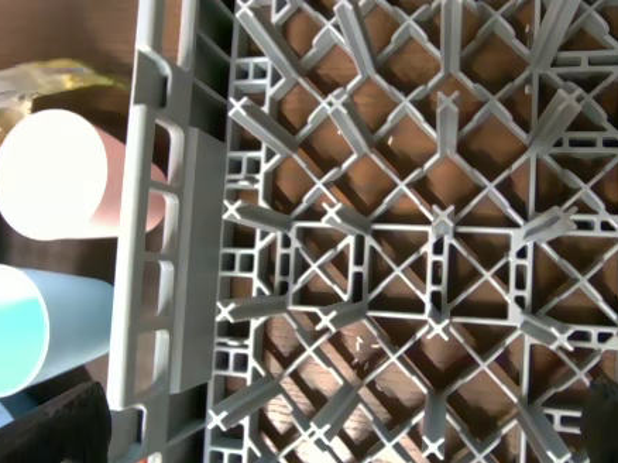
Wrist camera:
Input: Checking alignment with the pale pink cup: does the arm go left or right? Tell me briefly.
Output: The pale pink cup? left.
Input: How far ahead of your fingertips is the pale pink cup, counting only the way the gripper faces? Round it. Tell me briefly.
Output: Roughly 7 in ahead of the tips.
